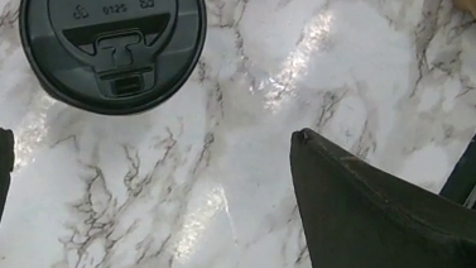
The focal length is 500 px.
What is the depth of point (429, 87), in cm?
37.8
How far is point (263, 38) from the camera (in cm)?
36.0
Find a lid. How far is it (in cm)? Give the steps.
Pixel: (113, 15)
Edges: (20, 21), (205, 21)
Apparent size = 205 - 20 = 185 px
Real size: about 8.5 cm
Distance = focal length * real size / apparent size = 500 * 8.5 / 185 = 23.0 cm
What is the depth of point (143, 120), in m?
0.345
